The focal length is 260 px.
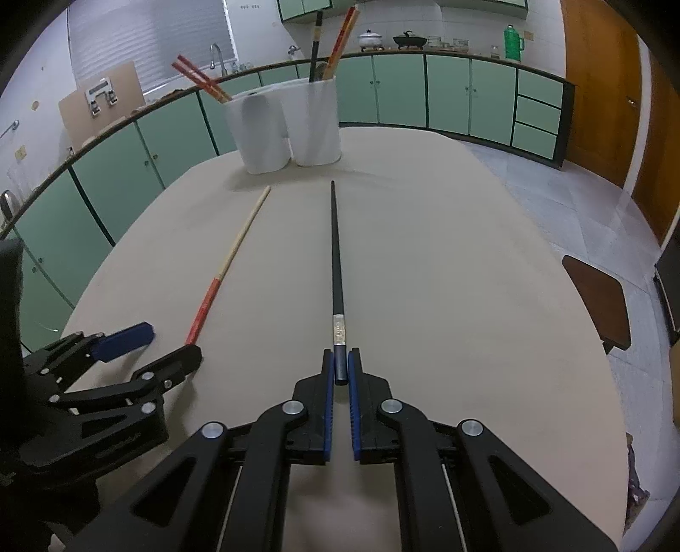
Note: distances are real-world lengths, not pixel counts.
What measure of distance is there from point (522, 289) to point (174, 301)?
0.275 metres

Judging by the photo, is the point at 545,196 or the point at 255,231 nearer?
the point at 255,231

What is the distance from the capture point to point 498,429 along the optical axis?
0.100 m

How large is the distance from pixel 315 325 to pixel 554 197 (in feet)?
5.618

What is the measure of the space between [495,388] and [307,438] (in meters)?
0.105

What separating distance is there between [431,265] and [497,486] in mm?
155

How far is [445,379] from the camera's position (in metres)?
0.125

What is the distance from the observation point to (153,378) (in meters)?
0.102

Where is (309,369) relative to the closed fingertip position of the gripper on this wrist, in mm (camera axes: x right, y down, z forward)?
(-18, 8, 11)

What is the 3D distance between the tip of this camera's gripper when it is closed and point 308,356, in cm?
2.5

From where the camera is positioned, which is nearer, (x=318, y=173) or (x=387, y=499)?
(x=387, y=499)

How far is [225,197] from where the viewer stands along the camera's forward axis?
0.309 metres

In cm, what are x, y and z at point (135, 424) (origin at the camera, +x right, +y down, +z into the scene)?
(-8.4, 5.6, 7.1)

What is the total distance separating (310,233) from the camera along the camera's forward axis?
0.223m

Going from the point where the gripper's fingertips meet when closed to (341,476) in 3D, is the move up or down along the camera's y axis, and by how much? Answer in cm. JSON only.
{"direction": "down", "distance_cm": 5.1}

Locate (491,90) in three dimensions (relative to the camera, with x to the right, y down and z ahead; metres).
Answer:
(1.135, -1.490, 1.264)

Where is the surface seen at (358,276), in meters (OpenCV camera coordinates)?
(0.013, -0.009, 0.182)

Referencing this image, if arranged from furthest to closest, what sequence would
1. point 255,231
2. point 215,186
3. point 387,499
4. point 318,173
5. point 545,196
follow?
point 545,196, point 215,186, point 318,173, point 255,231, point 387,499

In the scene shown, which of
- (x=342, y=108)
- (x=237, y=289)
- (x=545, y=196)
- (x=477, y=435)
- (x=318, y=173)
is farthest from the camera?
(x=342, y=108)

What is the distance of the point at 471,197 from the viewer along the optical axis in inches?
9.21

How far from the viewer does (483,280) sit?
0.538ft

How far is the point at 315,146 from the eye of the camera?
306 mm

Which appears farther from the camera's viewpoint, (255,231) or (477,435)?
(255,231)

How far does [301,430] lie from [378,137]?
43.2 centimetres

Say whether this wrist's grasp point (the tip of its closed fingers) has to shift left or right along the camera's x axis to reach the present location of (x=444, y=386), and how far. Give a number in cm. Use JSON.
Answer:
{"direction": "right", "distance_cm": 5.4}

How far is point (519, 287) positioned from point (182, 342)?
0.247 m

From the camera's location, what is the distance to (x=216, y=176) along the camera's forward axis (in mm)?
376
